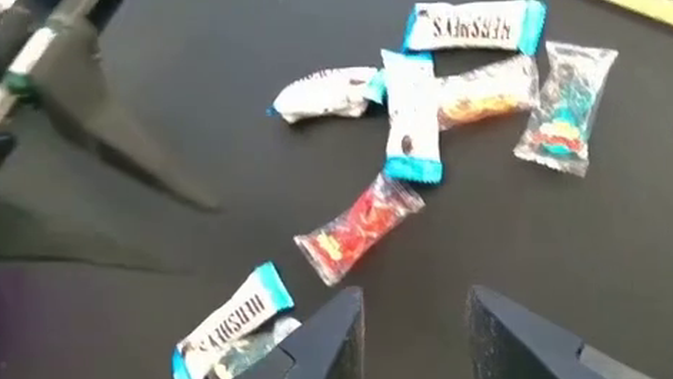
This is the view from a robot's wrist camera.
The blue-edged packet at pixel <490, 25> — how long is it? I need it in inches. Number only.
3.5
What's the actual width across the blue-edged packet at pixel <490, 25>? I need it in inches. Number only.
1.2
